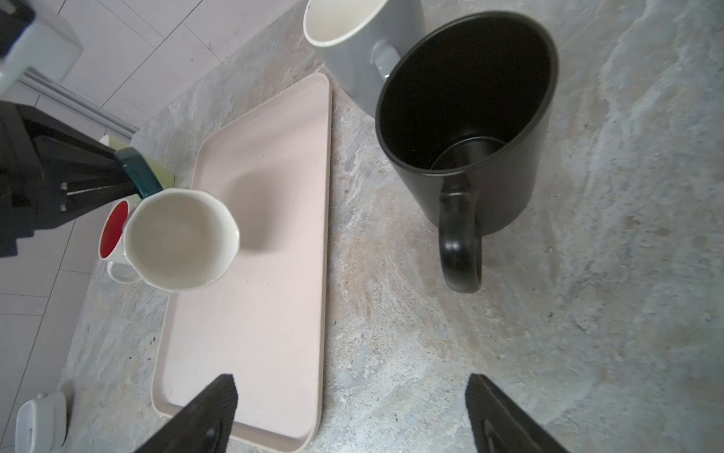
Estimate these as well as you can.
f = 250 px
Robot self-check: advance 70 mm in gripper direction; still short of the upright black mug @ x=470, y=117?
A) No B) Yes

B) Yes

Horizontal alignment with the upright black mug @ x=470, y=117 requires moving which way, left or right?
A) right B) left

A) right

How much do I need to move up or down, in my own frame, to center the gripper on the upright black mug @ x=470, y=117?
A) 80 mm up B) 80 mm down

A) 80 mm up

